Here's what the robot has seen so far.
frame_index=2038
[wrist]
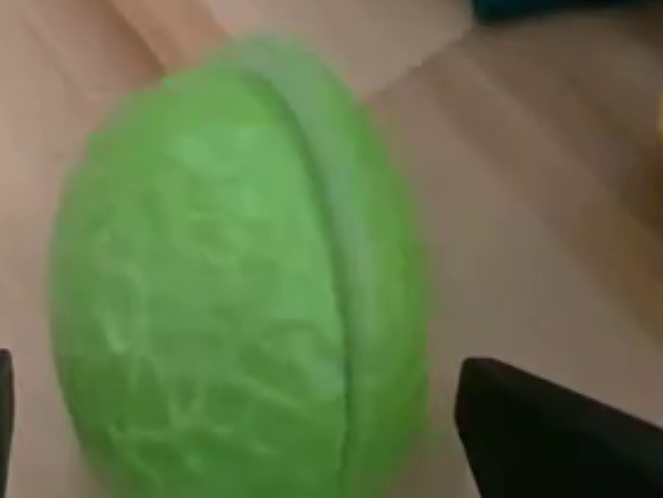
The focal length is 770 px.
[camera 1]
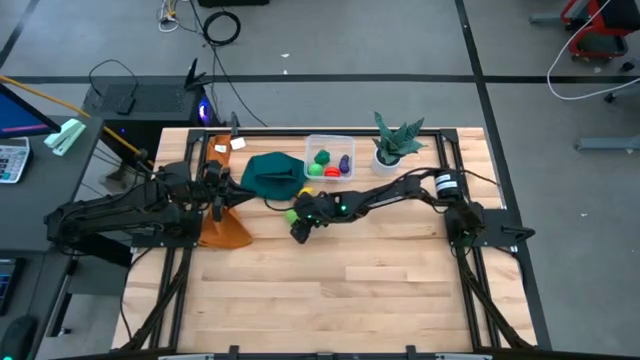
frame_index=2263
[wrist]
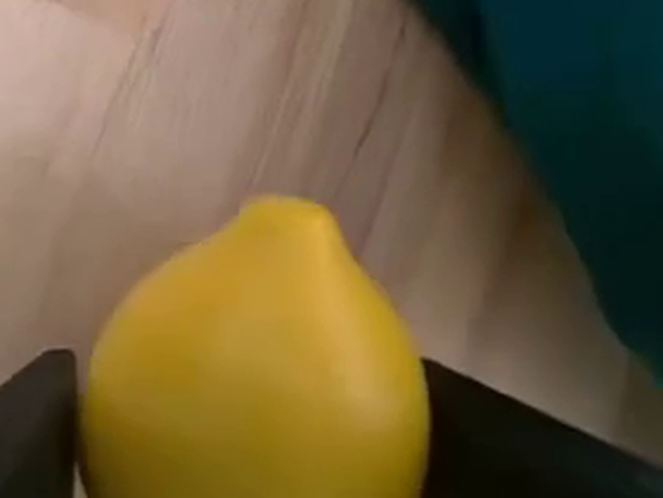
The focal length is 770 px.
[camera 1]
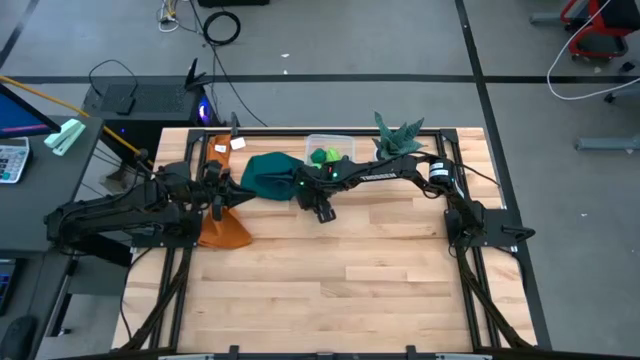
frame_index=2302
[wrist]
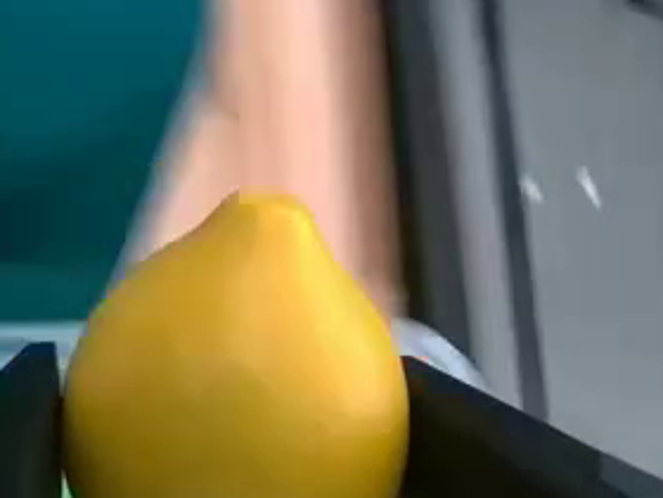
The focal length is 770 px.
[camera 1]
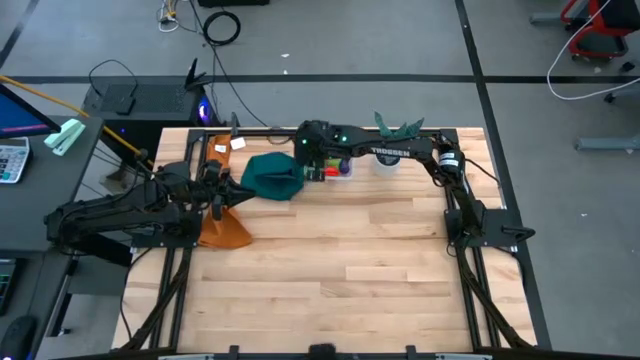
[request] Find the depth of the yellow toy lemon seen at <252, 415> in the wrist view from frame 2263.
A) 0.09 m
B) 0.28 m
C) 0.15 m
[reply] A
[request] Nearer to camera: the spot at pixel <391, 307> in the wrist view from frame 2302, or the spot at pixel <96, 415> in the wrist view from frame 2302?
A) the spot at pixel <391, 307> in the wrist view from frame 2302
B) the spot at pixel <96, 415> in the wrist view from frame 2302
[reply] B
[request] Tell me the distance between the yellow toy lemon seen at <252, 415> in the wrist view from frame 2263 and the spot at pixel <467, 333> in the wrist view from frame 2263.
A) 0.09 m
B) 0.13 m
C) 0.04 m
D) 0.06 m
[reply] D
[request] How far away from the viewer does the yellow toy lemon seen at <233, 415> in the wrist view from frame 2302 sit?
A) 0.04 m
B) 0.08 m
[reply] B
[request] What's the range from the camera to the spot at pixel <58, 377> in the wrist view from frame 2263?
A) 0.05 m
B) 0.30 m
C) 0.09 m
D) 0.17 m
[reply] C
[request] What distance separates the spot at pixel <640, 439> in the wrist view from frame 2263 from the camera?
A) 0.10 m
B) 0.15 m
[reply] B
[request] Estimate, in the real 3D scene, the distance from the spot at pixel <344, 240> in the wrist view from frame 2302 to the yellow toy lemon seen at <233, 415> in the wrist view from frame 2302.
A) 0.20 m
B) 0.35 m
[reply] A
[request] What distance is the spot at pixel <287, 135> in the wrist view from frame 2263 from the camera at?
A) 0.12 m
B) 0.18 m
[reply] A
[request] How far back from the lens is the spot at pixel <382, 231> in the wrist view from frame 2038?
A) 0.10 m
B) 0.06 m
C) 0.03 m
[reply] A
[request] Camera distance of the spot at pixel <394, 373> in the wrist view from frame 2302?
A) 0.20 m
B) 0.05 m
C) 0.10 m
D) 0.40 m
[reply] C
